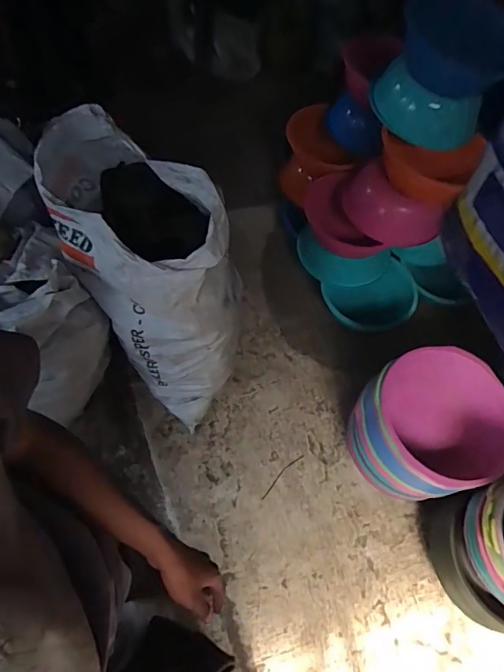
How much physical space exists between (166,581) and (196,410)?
36.14 inches

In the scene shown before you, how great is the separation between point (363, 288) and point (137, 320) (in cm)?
88.8

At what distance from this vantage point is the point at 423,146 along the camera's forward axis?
1439mm

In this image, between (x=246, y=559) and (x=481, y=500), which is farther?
(x=246, y=559)

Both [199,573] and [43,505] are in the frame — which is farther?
[199,573]

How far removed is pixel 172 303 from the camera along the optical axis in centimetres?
103.5

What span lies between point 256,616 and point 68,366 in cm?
88.3

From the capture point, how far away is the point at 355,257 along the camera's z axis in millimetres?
1652

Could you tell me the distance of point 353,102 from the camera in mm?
1616

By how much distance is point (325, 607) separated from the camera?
1.365m

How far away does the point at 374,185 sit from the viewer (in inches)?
60.02

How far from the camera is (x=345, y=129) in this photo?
166.2 centimetres

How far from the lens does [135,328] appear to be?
116.4cm

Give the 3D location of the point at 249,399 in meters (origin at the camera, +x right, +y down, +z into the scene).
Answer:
(-0.008, 0.218, 1.620)

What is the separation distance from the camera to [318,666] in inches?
50.95

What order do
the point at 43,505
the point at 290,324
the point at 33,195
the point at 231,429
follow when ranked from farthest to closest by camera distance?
the point at 290,324 > the point at 231,429 > the point at 33,195 > the point at 43,505

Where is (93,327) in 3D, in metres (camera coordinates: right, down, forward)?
(-0.389, -0.021, 1.157)

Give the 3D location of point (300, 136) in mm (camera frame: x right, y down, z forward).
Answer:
(175, -722, 1700)

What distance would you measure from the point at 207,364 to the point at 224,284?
25.5cm

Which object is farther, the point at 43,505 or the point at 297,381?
the point at 297,381

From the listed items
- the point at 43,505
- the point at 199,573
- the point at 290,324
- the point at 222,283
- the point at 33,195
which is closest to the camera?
the point at 43,505

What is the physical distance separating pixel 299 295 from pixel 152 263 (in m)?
0.903

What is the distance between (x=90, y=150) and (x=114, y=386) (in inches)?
29.73
